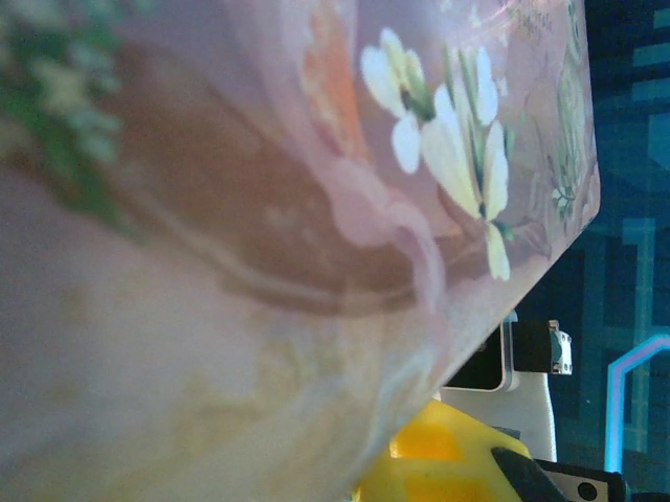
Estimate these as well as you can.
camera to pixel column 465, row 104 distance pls It's 76 millimetres away.
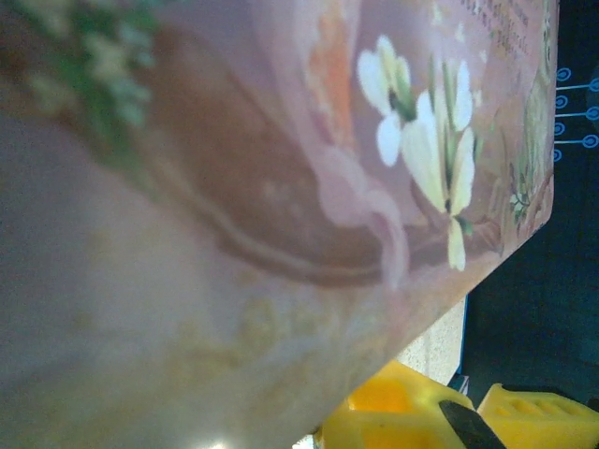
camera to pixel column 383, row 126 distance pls It's 64 millimetres away.
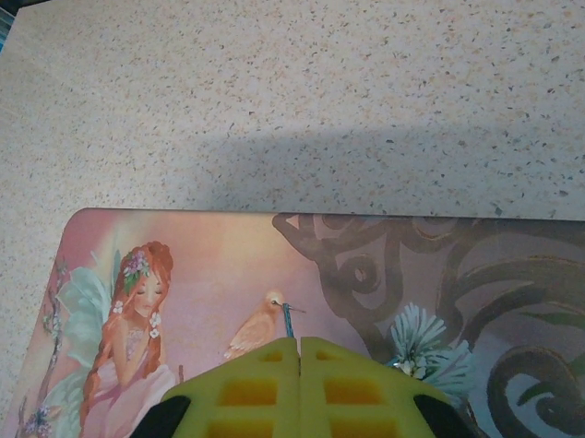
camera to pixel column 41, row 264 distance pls It's 345 millimetres away.
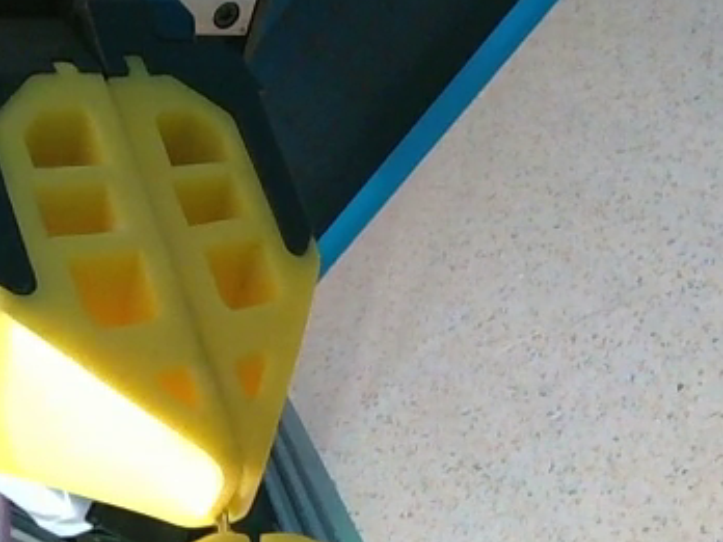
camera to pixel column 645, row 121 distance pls It's 568 millimetres away.
